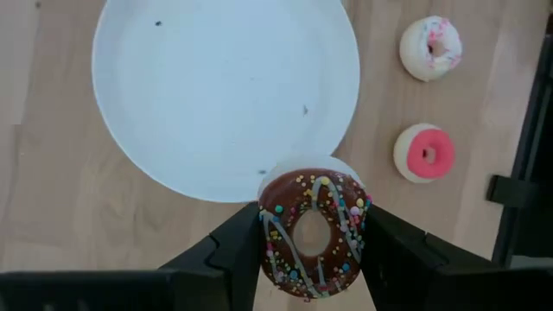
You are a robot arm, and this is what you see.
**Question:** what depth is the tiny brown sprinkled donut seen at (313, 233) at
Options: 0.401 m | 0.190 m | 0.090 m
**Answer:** 0.090 m

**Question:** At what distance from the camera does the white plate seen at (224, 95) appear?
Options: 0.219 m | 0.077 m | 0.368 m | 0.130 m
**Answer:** 0.219 m

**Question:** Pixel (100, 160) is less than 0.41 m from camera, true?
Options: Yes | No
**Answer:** Yes

